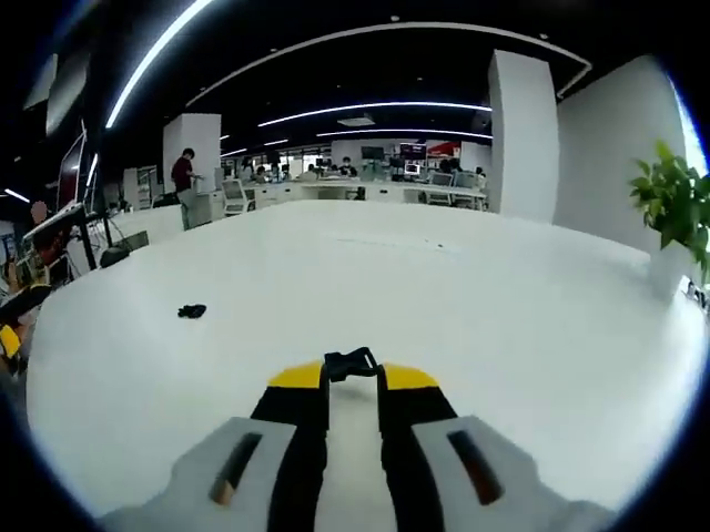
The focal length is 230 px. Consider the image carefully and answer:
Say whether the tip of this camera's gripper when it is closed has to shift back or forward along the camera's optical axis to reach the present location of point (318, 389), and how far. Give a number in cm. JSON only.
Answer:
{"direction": "back", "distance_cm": 4.5}

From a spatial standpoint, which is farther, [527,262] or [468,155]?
[468,155]

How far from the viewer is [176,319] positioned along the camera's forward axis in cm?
19.6

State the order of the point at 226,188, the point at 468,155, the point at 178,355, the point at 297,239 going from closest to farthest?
the point at 178,355 → the point at 297,239 → the point at 226,188 → the point at 468,155

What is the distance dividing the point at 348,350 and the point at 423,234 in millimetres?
414

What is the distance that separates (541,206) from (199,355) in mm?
3546

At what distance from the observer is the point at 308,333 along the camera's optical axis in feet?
0.646

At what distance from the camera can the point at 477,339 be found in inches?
7.10

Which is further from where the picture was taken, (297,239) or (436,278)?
(297,239)

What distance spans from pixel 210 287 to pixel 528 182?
3.408 metres

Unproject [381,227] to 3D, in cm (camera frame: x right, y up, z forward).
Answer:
(6.7, 9.5, 57.9)

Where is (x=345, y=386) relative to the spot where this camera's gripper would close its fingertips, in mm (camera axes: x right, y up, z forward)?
(-17, -26, 14)

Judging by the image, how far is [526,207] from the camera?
2.435 meters

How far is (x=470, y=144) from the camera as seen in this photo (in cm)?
428.0

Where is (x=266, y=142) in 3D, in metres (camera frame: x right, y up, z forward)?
(-2.194, 3.095, 4.997)

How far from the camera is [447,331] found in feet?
0.642

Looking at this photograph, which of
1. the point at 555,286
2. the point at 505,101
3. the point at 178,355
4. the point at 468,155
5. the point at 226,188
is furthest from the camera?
the point at 468,155

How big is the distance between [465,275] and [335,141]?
18.171ft

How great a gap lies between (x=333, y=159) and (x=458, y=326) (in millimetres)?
5592

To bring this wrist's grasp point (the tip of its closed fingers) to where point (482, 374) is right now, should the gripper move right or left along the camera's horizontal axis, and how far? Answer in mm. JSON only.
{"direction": "right", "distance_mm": 84}

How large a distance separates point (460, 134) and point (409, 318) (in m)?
5.645

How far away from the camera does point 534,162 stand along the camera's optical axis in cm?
217.0

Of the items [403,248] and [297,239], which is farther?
[297,239]

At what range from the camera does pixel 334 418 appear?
0.383ft

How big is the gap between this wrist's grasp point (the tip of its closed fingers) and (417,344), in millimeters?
69

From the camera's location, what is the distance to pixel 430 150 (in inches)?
184.69

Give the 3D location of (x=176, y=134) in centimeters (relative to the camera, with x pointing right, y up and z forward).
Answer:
(-362.9, 268.4, 317.5)
